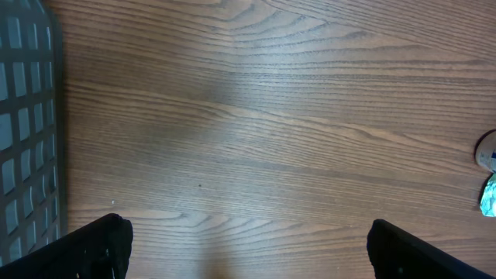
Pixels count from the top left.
Tell me the gap between the fingertips and the dark grid basket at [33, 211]. -> 24.7 cm
